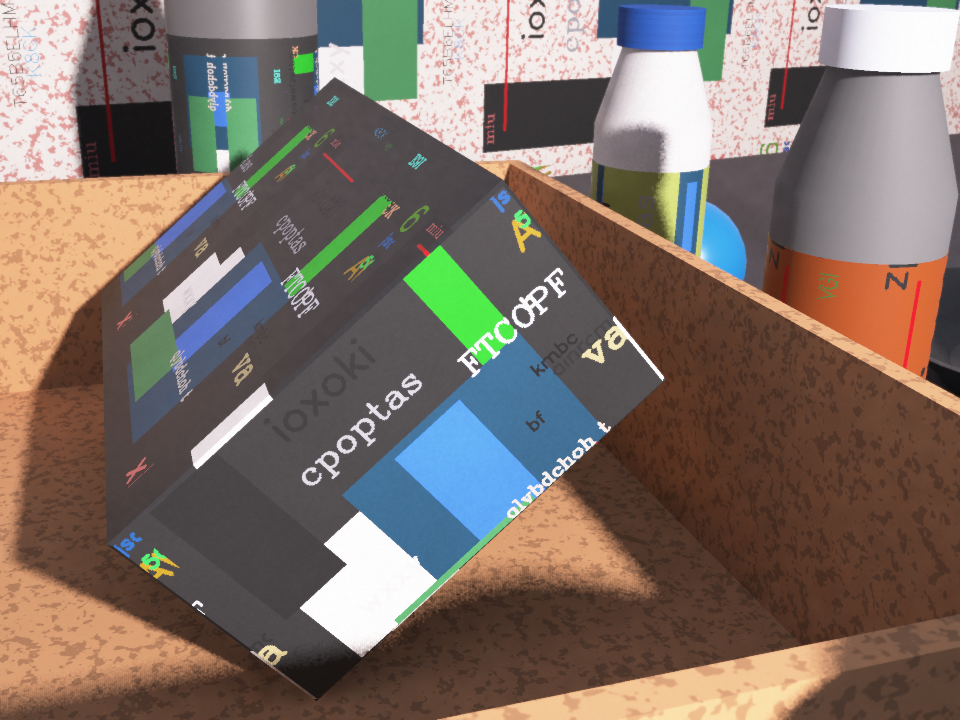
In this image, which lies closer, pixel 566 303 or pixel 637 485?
pixel 566 303

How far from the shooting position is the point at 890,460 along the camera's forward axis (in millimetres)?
214

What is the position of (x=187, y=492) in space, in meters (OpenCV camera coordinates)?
(-0.054, 0.025, 0.202)

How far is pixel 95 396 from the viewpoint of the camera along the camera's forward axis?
37.5 centimetres

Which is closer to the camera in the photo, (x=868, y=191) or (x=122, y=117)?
(x=868, y=191)

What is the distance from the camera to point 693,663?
24.3 centimetres

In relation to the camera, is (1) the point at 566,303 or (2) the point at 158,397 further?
(2) the point at 158,397

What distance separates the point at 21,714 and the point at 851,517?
0.576ft

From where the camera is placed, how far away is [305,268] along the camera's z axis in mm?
236

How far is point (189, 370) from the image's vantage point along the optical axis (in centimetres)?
23.8

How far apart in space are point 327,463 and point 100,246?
19.7 cm

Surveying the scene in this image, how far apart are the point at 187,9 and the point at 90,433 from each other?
0.559ft

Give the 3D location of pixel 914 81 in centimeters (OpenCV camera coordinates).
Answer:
(10.0, -6.4, 25.0)

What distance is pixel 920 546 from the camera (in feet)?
0.68

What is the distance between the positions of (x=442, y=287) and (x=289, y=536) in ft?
0.19

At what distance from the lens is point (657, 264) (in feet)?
0.98

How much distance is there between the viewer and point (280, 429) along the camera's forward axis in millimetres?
203
